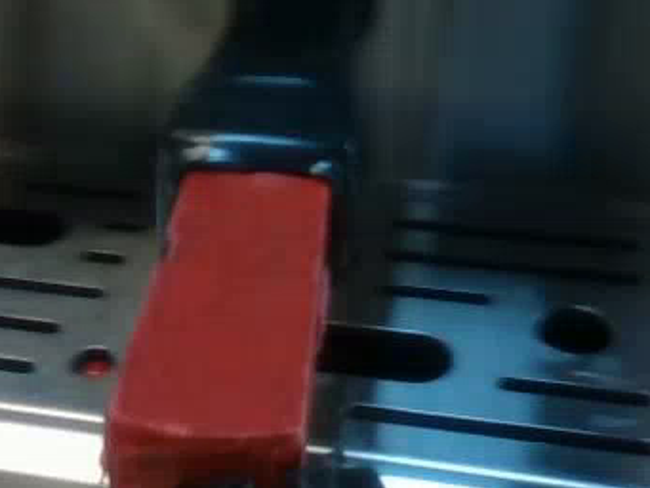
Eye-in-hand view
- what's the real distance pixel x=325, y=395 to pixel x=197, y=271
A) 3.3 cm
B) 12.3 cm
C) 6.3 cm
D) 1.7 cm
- B
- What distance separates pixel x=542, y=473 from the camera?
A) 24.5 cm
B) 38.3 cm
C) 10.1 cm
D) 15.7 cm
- A
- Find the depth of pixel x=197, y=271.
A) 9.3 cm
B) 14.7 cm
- B
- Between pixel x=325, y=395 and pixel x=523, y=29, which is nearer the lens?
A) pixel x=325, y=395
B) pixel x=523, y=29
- A
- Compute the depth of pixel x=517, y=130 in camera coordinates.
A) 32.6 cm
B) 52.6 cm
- A
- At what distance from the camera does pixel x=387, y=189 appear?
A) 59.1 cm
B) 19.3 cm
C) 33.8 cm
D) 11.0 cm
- C
